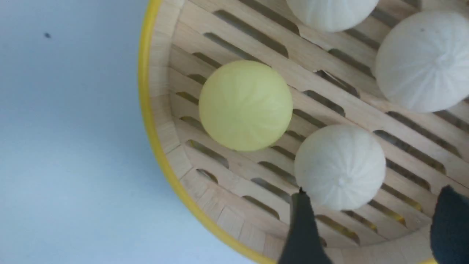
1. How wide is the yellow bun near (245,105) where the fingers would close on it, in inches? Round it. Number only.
2
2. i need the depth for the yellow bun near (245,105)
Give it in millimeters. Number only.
184
